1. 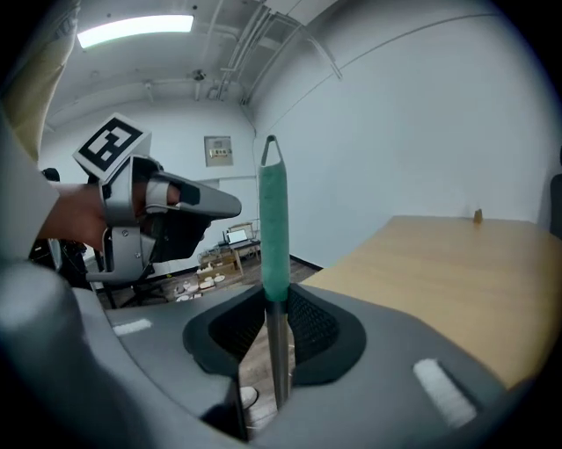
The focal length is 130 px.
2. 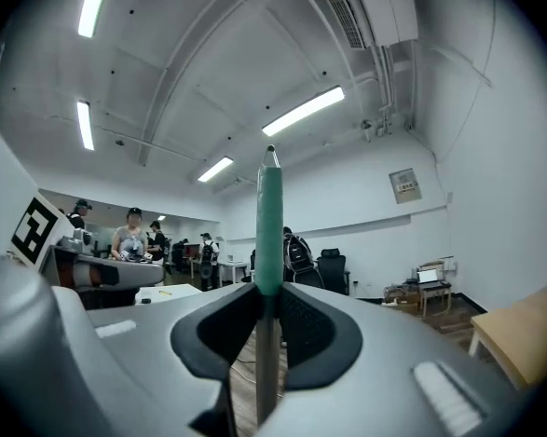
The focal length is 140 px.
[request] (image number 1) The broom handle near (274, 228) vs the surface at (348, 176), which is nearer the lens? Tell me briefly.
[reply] The broom handle near (274, 228), by the look of it.
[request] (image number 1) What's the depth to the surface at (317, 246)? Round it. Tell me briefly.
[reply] It's roughly 152 cm from the lens.
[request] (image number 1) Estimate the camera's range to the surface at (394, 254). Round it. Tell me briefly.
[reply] About 35 cm.
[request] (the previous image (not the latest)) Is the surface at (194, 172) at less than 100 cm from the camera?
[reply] No.
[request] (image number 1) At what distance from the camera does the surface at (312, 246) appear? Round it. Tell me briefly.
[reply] The surface at (312, 246) sits about 160 cm away.
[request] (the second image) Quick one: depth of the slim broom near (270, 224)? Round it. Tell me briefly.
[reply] Depth: 10 cm.
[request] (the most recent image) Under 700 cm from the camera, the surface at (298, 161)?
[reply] Yes.
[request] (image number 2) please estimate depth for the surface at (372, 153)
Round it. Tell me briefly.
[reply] Somewhere near 218 cm.
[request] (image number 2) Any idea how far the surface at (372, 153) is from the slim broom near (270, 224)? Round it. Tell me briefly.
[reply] Just about 302 cm.
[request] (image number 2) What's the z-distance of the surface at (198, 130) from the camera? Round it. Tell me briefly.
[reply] Depth: 229 cm.
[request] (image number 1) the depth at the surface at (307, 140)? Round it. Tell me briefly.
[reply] It's 128 cm away.
